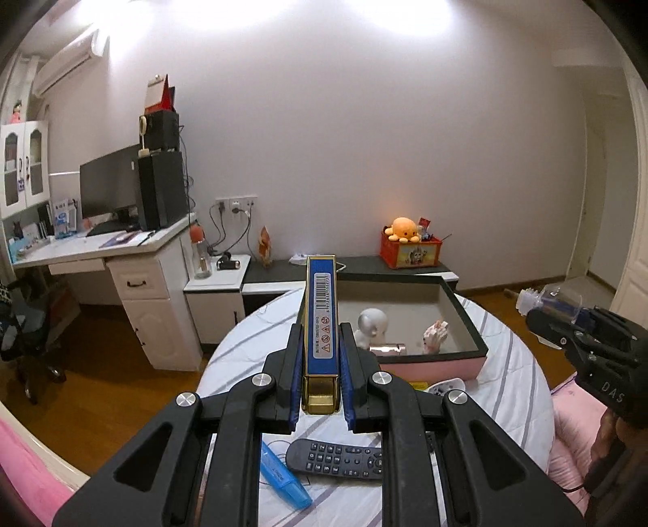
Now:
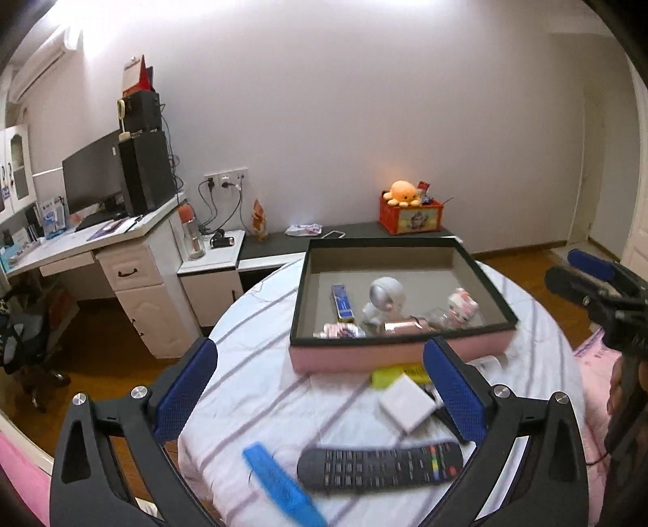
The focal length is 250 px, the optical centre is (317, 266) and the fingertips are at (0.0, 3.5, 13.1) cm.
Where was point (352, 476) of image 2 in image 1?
[330, 465]
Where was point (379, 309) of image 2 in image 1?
[365, 335]
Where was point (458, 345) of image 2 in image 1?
[430, 368]
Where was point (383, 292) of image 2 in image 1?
[369, 321]
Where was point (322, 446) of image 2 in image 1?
[309, 440]
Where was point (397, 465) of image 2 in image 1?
[369, 462]
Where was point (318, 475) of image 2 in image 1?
[302, 461]
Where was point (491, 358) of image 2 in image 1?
[457, 379]
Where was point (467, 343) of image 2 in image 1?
[438, 366]
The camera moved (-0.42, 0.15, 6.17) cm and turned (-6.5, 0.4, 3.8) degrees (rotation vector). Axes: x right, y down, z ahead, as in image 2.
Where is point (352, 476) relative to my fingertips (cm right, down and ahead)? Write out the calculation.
Match in image 1: (330, 465)
Lens distortion: too large to triangulate
Depth: about 15.4 cm
Right of the camera: about 2.9 cm
Down from the camera: about 17.7 cm
Offset = (right, down, depth) - fingertips = (2.9, 17.7, 15.4) - (0.0, 3.5, 13.1) = (2.9, 14.2, 2.3) cm
Would closing now pinch that exact spot? no
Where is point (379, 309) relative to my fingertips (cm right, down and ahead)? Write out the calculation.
Match in image 1: (365, 335)
Lens distortion: small
With the camera's turn undone = (365, 335) rotated by (6.5, -0.4, -3.8) degrees = (366, 302)
Parallax in x = 366 - 379 = -13 px
Pixels from centre = 366 - 317 = 49 px
Depth = (focal length * move right - pixels from centre * move ahead) / parallax = (250 * (-0.42) - 49 * 6.17) / (-13) = (-105 - 302.33) / (-13) = -407.33 / (-13) = 31.3 cm
Right of the camera: about 8.0 cm
Down from the camera: about 5.5 cm
Offset = (right, down, depth) - fingertips = (8.0, 5.5, 31.3) - (0.0, 3.5, 13.1) = (8.0, 2.0, 18.2) cm
Would closing now pinch that exact spot? no
